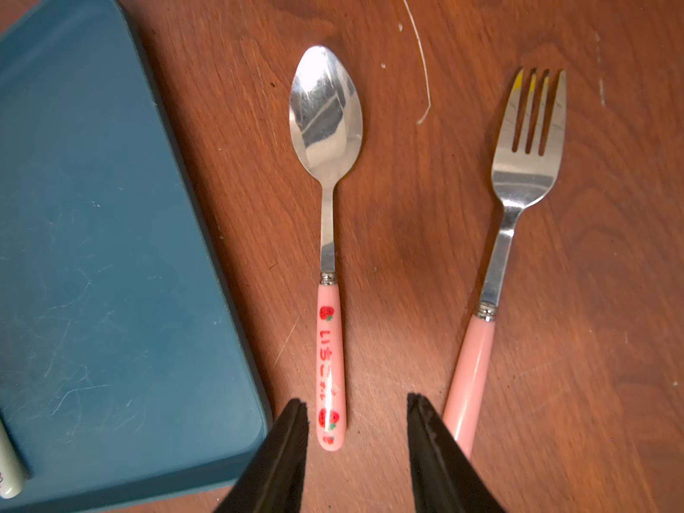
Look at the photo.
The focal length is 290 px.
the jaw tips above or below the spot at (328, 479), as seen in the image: above
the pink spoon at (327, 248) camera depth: 13.9 centimetres
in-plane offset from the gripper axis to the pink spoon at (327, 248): 1.7 centimetres to the left / 2.7 centimetres up
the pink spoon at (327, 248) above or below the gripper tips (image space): above
